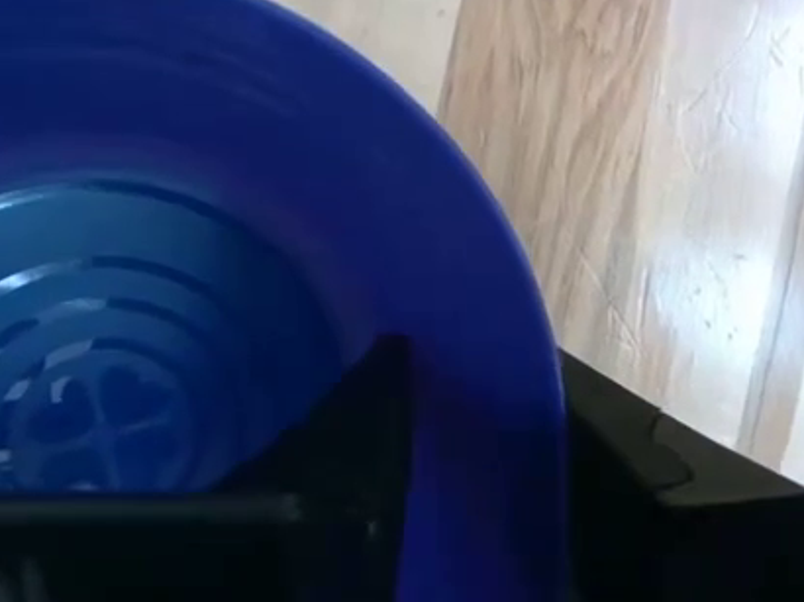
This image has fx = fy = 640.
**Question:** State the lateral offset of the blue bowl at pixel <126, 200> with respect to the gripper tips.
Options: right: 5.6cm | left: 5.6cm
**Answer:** left: 5.6cm

